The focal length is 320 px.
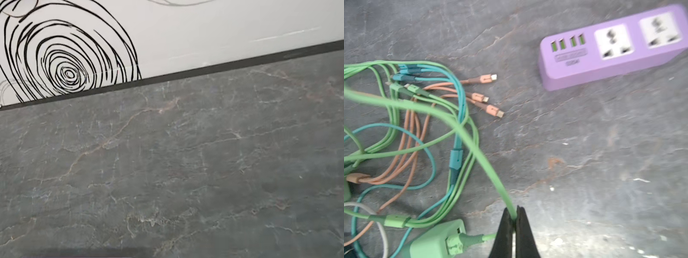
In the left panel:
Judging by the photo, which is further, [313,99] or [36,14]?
[36,14]

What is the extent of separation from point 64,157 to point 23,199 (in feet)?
0.282

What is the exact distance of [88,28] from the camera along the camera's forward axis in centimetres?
53.3

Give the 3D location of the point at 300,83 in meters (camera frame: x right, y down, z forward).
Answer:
(0.141, -0.051, 0.433)

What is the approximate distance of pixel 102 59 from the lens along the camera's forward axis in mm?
571

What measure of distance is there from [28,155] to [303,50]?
43.2 centimetres

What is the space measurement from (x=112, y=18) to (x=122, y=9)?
0.078 ft

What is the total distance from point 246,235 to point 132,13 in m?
0.338

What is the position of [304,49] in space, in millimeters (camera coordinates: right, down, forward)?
(163, -99, 486)

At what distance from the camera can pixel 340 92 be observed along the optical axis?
1.338 ft

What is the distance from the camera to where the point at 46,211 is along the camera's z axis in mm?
421

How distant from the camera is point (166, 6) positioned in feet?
1.599

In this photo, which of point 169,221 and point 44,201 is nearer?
point 169,221

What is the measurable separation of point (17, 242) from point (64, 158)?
0.442 ft

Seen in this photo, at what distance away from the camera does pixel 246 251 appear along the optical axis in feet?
1.060

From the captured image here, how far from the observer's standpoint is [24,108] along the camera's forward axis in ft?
2.021

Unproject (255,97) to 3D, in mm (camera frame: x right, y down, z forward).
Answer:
(95, -38, 441)

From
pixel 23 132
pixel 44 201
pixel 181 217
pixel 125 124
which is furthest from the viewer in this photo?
pixel 23 132

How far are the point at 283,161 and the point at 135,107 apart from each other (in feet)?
0.720

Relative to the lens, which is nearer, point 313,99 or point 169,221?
point 169,221

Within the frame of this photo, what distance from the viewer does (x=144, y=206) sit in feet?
1.252

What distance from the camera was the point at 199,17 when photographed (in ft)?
1.618

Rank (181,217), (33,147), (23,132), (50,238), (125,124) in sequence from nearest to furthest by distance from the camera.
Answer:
(181,217) → (50,238) → (125,124) → (33,147) → (23,132)
